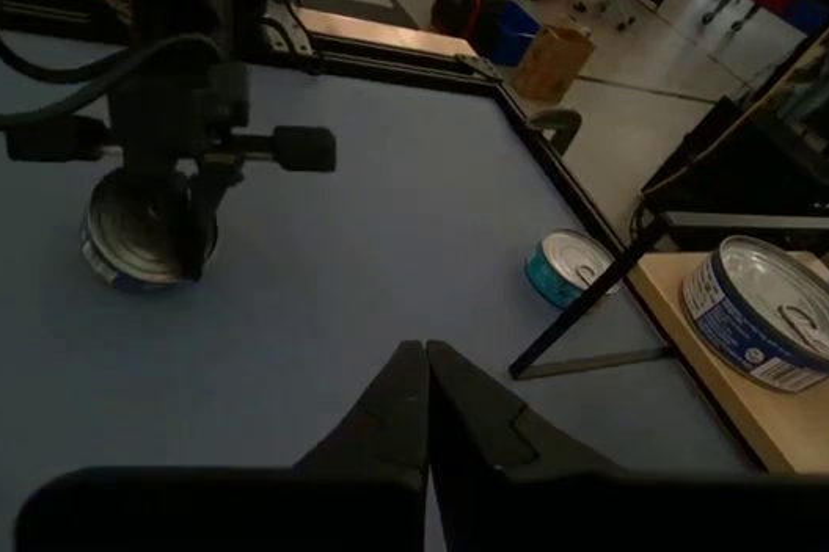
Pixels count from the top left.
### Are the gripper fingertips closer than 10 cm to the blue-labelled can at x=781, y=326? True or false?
false

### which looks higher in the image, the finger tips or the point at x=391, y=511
In the image, the finger tips appear higher than the point at x=391, y=511.

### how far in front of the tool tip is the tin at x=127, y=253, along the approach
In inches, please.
Estimated 8.9 in.

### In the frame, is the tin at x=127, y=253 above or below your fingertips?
In the frame, the tin at x=127, y=253 is above the fingertips.

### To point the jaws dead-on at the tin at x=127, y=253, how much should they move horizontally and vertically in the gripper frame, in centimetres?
It's 17.2 cm to the left and 5.1 cm down in the gripper's frame.

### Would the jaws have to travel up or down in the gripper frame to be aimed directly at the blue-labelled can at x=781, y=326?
Move down.

